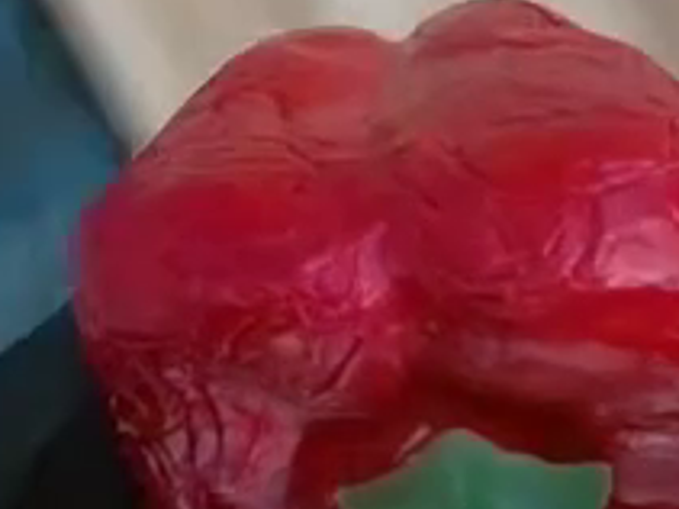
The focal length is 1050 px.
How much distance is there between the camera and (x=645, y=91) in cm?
8.1

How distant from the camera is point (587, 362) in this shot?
74 millimetres

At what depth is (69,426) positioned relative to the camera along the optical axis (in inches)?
2.96

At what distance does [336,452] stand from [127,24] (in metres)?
0.334

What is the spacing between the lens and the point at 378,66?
0.094m

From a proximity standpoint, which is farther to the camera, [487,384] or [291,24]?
[291,24]

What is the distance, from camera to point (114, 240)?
8.1cm

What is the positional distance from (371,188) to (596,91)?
0.064 feet

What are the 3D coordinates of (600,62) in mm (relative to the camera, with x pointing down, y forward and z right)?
(-16, 86, 22)

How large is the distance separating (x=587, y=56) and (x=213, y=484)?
4.6 cm

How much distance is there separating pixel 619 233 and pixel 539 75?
17 millimetres

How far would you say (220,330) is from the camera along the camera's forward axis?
0.076 m

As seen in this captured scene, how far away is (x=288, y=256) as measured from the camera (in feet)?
0.244

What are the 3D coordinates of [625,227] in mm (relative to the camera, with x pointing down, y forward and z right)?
(-2, 73, 20)

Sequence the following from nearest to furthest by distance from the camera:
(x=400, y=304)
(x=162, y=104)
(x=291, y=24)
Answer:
(x=400, y=304)
(x=291, y=24)
(x=162, y=104)

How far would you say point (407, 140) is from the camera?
0.079 metres

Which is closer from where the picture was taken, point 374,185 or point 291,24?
point 374,185

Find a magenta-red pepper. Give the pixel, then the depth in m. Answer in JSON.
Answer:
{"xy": [455, 323], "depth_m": 0.074}
